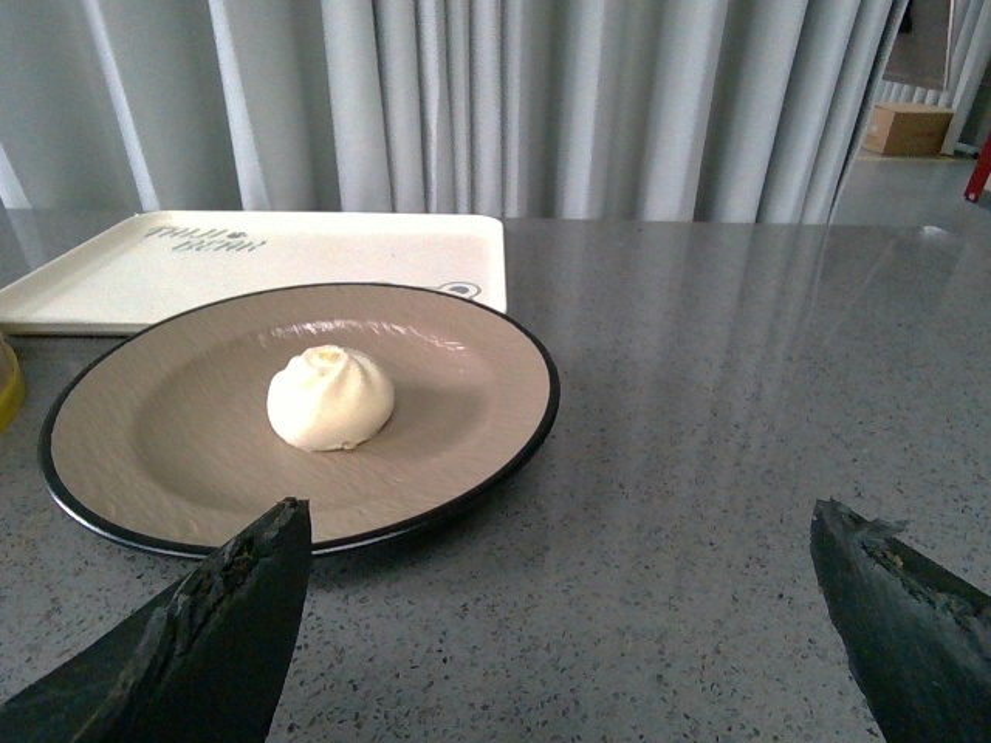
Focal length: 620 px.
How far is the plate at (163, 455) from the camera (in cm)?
25.8
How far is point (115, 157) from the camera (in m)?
0.736
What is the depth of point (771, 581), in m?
0.251
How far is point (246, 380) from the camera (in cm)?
32.7
